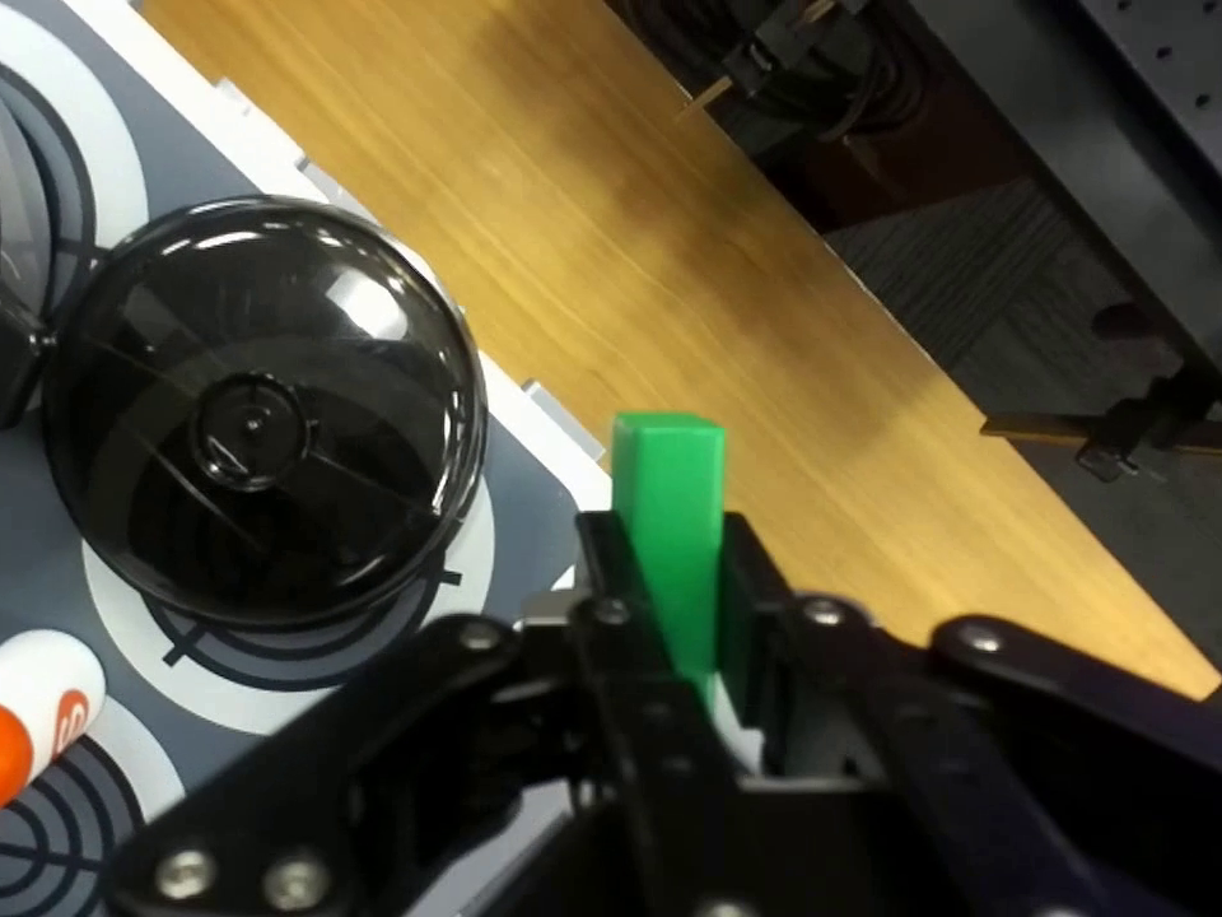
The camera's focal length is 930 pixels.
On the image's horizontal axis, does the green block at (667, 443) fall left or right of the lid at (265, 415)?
right
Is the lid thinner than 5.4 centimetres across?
no
